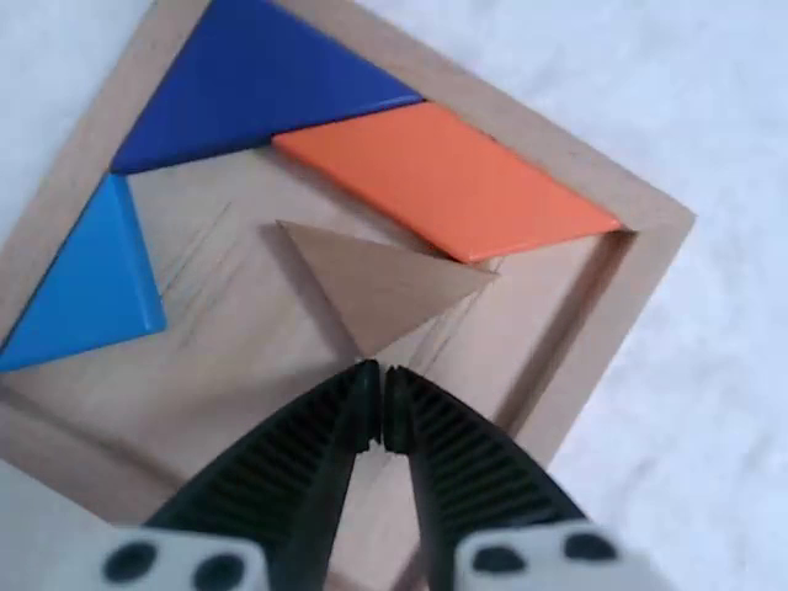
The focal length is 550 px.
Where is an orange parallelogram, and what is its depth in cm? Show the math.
Position in the image: (443, 177)
Edges: (415, 232), (479, 130)
Span in the image = sqrt((479 - 415)^2 + (232 - 130)^2) = 120 px
Physical span ≈ 2.5 cm
Distance = focal length * physical span / span in the image = 550 * 2.5 / 120 = 11.5 cm
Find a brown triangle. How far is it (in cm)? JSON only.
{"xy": [369, 278], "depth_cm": 11.5}
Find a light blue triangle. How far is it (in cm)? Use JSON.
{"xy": [92, 278], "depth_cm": 11.2}
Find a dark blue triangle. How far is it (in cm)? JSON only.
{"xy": [254, 85], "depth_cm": 11.3}
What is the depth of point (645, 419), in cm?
12.4
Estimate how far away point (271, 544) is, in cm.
7.7
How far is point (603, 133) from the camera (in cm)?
12.3
